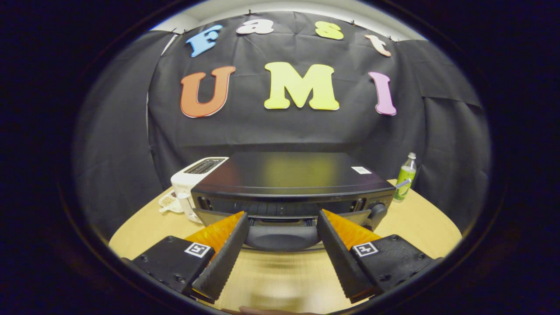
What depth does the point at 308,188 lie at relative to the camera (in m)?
0.184

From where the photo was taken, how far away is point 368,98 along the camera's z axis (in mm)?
566

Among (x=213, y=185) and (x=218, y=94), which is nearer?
(x=213, y=185)

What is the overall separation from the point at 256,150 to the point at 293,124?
202 mm

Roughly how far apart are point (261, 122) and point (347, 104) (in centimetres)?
41.2

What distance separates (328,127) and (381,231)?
1.670ft

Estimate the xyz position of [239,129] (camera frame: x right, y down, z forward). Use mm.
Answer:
(-188, -166, 577)

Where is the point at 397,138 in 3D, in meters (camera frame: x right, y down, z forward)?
(0.655, -0.163, 0.619)

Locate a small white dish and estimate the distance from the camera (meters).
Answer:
(168, 201), 0.357 meters

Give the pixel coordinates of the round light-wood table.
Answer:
[420,222]

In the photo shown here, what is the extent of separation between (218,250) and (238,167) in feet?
0.662

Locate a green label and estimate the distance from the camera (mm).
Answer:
(404, 177), 329 mm

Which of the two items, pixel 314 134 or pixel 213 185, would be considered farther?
pixel 314 134

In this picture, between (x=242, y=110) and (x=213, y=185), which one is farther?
(x=242, y=110)

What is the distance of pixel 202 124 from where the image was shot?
561 mm

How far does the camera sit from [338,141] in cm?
59.9

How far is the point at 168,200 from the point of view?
1.197ft

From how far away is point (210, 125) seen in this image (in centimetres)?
56.5

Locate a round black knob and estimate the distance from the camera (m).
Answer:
(377, 211), 0.171 m

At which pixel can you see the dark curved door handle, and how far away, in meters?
[282, 236], 0.127 meters

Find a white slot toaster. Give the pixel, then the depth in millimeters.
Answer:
(192, 179), 268 millimeters

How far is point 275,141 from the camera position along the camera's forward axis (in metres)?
0.587

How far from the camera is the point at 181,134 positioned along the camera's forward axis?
0.560 m
